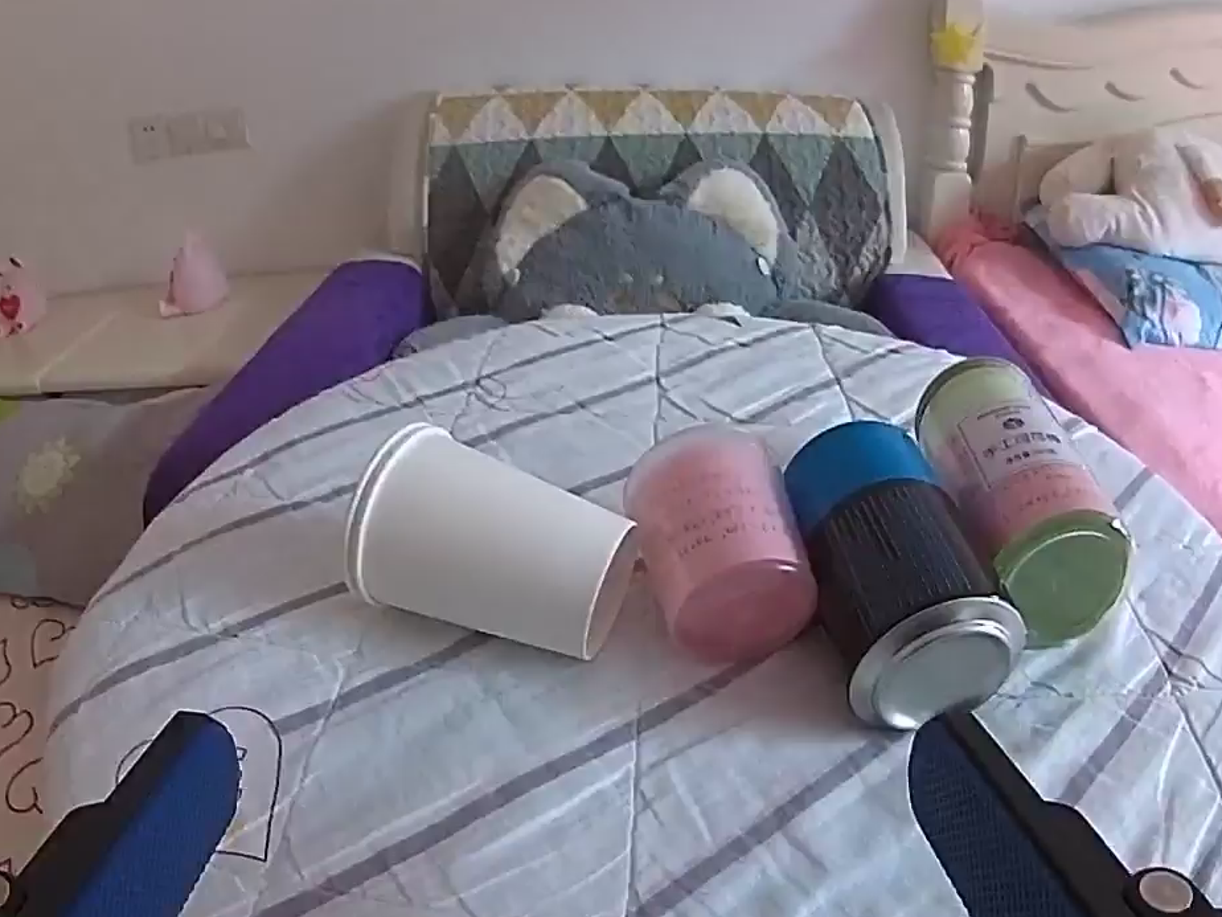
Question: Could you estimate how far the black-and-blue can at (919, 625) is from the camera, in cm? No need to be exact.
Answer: 23

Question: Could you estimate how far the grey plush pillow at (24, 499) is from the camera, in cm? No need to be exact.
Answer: 95

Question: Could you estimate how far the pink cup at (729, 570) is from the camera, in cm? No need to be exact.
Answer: 27

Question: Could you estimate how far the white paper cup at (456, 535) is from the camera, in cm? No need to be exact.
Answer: 28

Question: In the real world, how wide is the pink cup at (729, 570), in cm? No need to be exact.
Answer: 6

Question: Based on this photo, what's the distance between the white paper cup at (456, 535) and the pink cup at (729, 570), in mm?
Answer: 95

